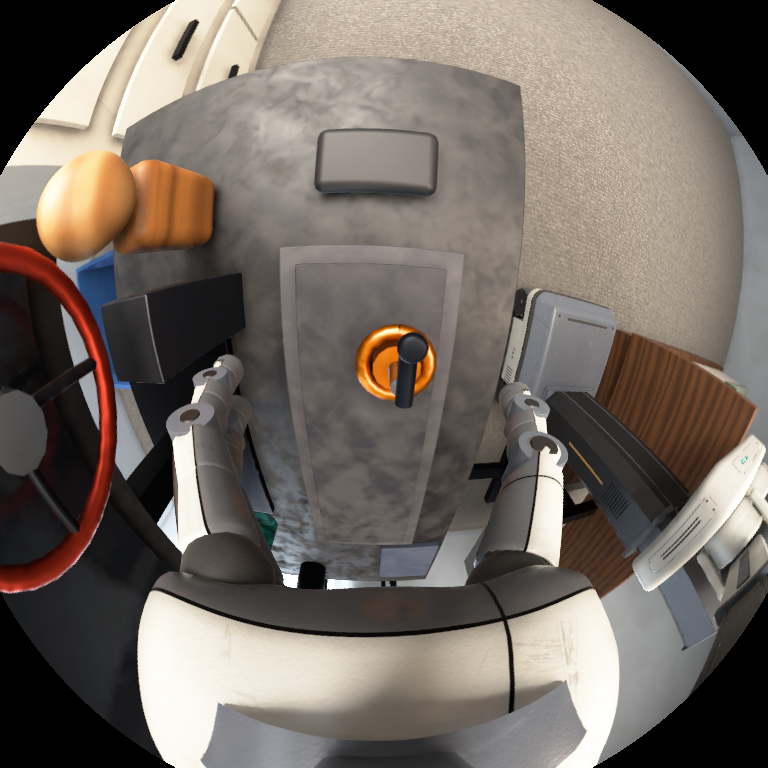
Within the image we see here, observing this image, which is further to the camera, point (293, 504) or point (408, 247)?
point (293, 504)

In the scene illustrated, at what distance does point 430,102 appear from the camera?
0.576 ft

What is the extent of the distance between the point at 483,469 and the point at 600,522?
0.752m

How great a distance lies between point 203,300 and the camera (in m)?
0.196

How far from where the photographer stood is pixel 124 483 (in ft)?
0.571

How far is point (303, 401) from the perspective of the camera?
0.317 meters

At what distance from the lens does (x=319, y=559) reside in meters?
0.553

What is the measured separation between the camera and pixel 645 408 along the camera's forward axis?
74.3cm

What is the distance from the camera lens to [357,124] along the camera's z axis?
0.191 metres

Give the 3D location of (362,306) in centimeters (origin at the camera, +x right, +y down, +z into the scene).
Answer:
(-2.3, -8.2, 26.8)

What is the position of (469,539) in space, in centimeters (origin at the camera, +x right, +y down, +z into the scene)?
(64.1, 116.7, 166.7)

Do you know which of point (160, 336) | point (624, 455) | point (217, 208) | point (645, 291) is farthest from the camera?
point (645, 291)

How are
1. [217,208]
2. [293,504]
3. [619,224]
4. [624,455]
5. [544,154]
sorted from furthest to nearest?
[619,224] → [544,154] → [624,455] → [293,504] → [217,208]

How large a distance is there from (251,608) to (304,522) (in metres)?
0.537

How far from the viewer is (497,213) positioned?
242 mm

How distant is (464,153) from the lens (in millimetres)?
209

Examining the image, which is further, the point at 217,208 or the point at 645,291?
the point at 645,291

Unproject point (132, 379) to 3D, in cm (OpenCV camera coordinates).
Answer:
(-20.9, -0.4, 14.8)

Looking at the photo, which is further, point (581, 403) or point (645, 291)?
point (645, 291)

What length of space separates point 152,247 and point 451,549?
2.078 metres

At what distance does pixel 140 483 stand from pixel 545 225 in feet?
4.740

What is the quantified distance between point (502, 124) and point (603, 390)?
1.397 metres

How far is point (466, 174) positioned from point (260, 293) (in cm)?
27.9
